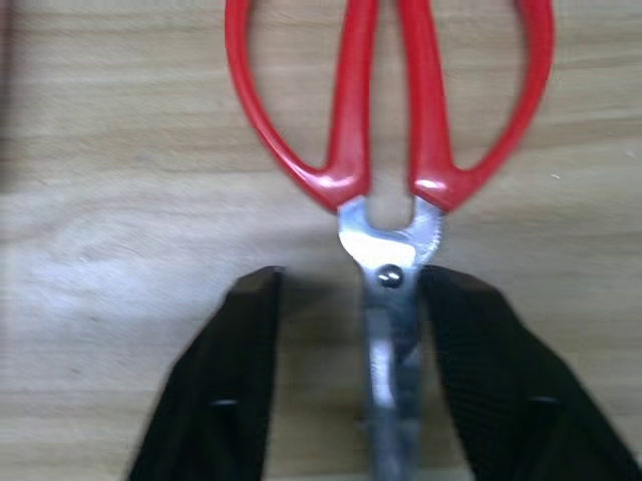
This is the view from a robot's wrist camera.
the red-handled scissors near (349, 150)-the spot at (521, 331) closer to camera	spot at (521, 331)
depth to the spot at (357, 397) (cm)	10
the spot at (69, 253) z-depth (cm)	11
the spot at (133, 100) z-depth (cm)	11
